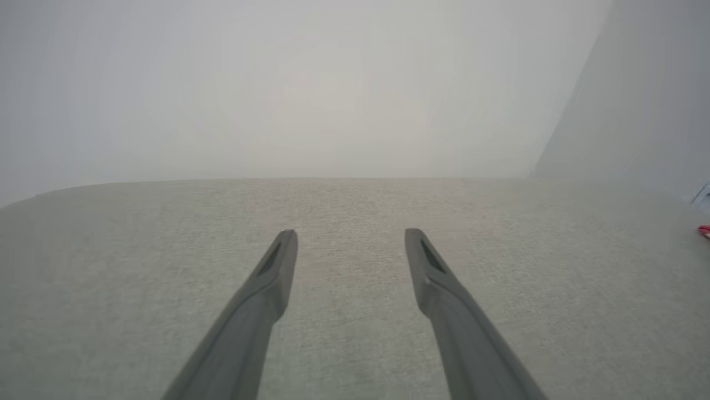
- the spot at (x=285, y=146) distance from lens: 21 in
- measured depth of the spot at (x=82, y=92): 17 in
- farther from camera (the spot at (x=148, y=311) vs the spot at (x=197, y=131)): The spot at (x=197, y=131)
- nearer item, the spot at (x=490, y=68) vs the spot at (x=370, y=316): The spot at (x=370, y=316)
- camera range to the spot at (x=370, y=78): 20 in
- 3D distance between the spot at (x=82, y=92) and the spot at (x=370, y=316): 22 in
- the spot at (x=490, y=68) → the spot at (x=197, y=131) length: 23 in
